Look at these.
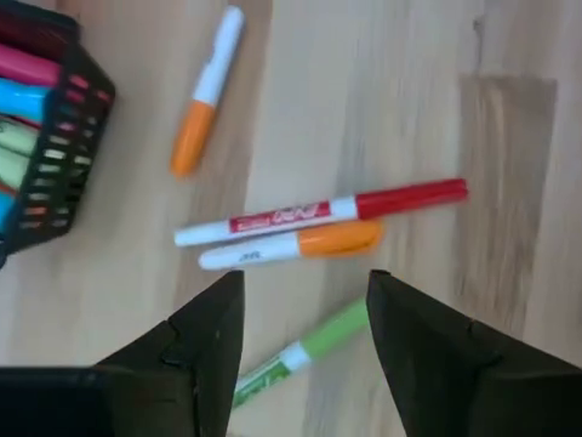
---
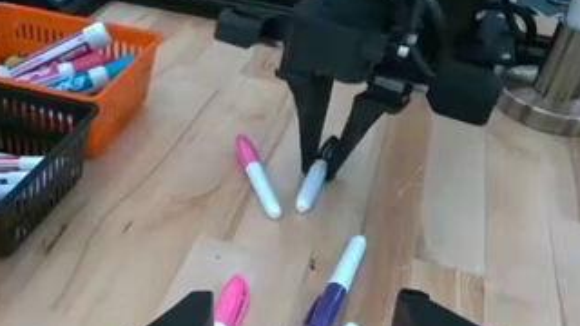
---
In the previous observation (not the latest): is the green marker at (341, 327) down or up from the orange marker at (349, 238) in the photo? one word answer Down.
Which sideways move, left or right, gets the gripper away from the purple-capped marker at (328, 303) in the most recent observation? Left.
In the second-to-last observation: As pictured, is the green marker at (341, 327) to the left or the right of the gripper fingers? Right.
